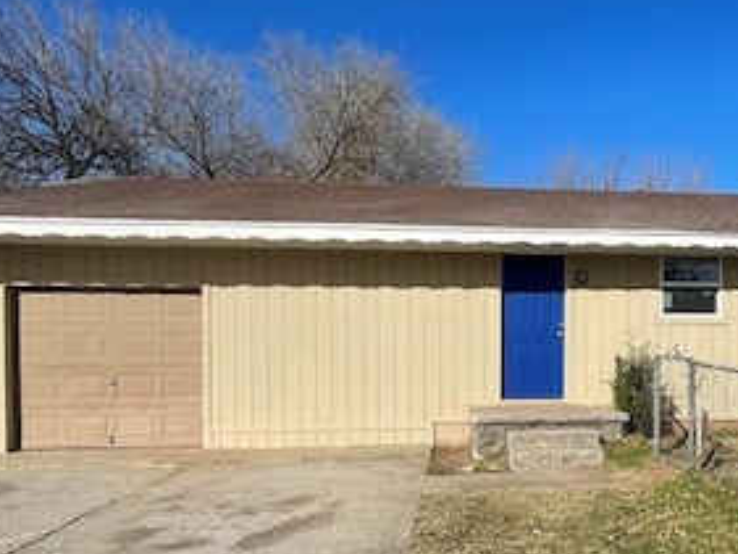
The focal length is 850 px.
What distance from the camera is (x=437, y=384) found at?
1033 centimetres

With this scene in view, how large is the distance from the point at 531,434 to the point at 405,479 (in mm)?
1347

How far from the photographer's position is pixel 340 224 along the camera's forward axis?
9.81 m

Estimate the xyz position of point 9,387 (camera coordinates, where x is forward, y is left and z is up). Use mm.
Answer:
(10517, 3891, -1239)

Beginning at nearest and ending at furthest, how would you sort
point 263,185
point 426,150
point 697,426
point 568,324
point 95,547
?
point 95,547 → point 697,426 → point 568,324 → point 263,185 → point 426,150

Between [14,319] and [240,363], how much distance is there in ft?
8.20

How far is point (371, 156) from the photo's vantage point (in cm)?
2536

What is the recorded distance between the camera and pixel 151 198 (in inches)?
455

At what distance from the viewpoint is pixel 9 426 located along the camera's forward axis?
10492 mm

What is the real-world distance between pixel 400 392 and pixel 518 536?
4.89 m

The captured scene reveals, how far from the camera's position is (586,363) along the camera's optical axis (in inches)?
404

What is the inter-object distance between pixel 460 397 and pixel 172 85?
1469 centimetres

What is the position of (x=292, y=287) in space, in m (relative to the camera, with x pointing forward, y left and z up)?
(10.49, 0.85, -0.13)

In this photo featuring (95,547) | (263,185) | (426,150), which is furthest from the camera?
(426,150)

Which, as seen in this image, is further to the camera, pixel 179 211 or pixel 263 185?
pixel 263 185

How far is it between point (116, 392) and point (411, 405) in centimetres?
335

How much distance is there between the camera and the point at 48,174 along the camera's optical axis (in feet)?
68.2

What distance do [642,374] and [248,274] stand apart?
4.75 metres

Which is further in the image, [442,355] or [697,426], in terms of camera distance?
[442,355]

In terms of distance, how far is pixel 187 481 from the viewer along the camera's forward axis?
8301mm

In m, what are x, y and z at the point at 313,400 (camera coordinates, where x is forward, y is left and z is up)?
(10.41, 0.61, -1.46)

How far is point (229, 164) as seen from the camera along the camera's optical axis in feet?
78.1
